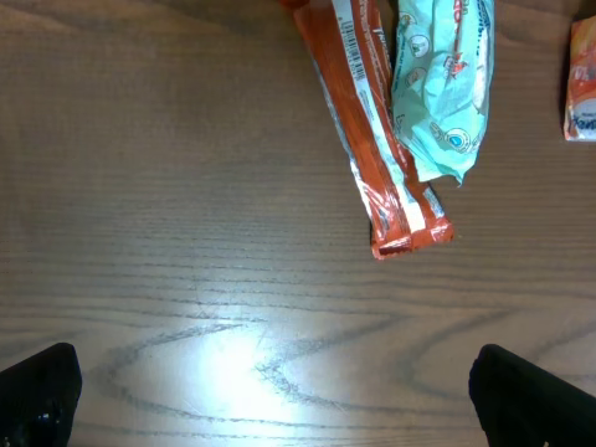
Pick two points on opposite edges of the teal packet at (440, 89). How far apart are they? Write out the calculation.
Physical size ≈ 5.1 cm
Edge pixels: (393, 86), (488, 92)
Apparent size = √((488 − 393)² + (92 − 86)²) = 95 px
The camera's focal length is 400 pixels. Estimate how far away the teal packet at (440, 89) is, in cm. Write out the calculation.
Depth = focal length × physical size ÷ apparent size = 400 × 5.1 ÷ 95 = 21.5 cm
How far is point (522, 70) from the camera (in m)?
0.258
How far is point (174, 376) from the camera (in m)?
0.272
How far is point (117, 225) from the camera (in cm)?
24.6
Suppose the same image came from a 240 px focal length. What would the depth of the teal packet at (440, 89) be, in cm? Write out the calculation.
Depth = focal length × physical size ÷ apparent size = 240 × 5.1 ÷ 95 = 12.9 cm
